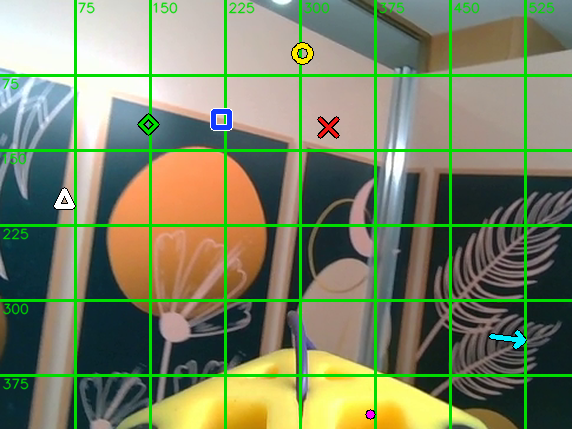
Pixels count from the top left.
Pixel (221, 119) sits 0.719m from the camera.
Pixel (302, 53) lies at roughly 0.809m from the camera.
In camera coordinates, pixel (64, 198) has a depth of 0.587m.
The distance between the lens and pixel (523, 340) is 0.758m.
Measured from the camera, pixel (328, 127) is 0.864m away.
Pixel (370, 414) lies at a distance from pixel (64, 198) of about 0.594m.
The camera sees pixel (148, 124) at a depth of 0.646m.
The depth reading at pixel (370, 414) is 0.072m.
